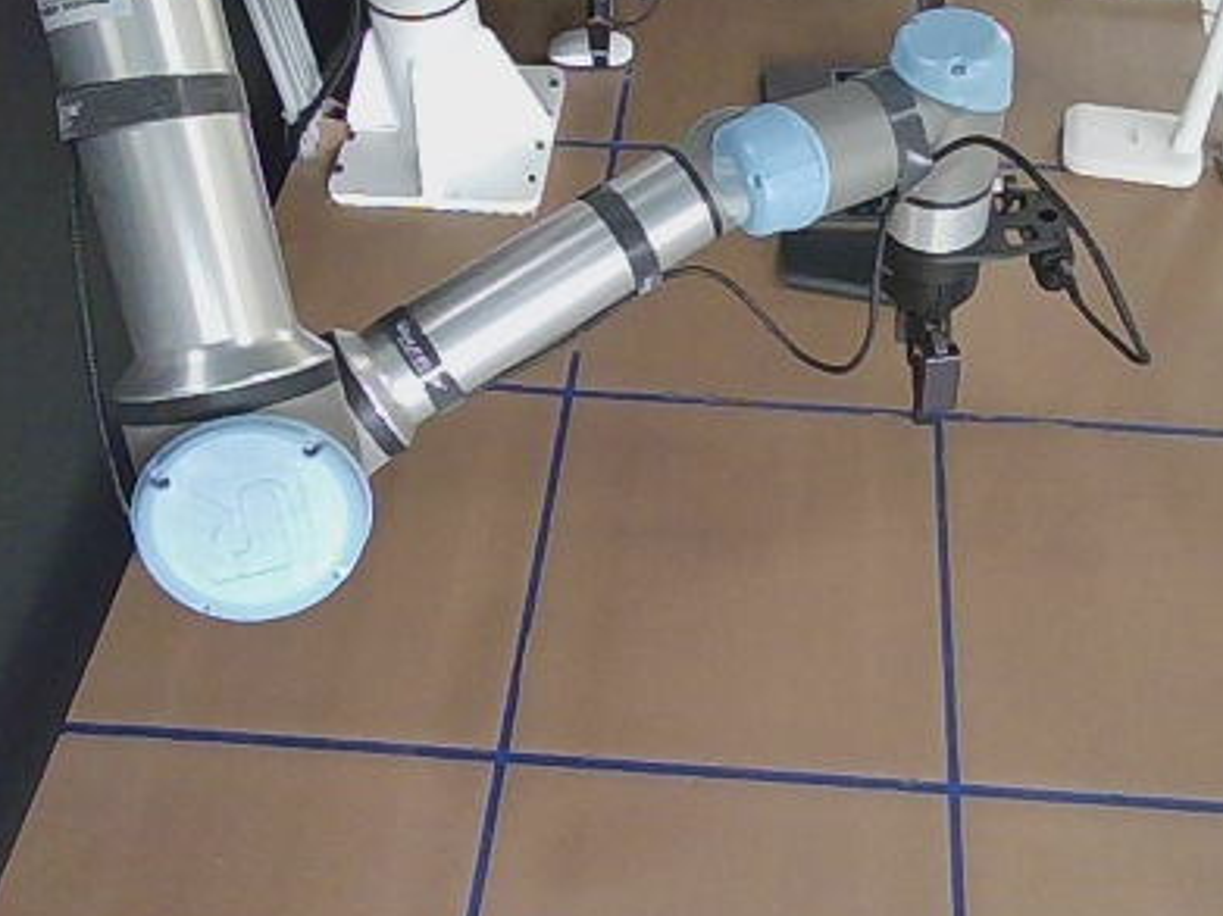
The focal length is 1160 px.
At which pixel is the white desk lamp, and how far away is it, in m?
(1093, 139), 1.458 m
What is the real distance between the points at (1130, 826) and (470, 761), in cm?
57.6
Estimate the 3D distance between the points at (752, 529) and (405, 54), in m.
0.683
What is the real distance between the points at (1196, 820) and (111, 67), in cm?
96.8
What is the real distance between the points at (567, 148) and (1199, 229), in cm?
79.1
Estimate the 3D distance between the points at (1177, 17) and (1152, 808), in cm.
114.7
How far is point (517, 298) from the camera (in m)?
0.782
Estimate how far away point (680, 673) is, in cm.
106.8
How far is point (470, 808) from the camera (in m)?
1.000
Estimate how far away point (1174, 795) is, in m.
1.006
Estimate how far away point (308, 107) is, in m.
1.427
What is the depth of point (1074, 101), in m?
1.535
